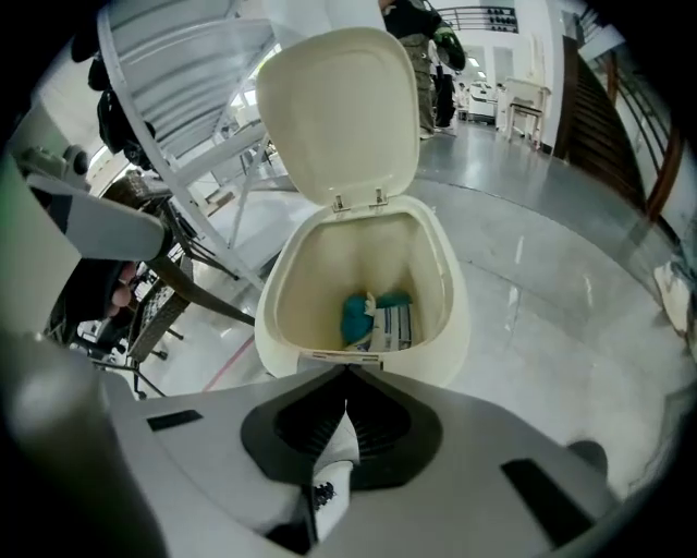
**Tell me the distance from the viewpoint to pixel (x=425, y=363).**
The camera is 11.8 cm from pixel (x=425, y=363).

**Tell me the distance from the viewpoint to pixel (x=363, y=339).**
The camera is 39.4 cm from pixel (x=363, y=339).

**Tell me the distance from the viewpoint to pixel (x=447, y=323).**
The camera is 12.4 cm from pixel (x=447, y=323).

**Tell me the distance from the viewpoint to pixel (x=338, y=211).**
The camera is 26.3 cm from pixel (x=338, y=211).

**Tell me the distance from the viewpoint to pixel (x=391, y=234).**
The camera is 29.1 cm from pixel (x=391, y=234).

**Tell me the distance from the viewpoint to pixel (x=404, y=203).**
The camera is 22.8 cm from pixel (x=404, y=203).

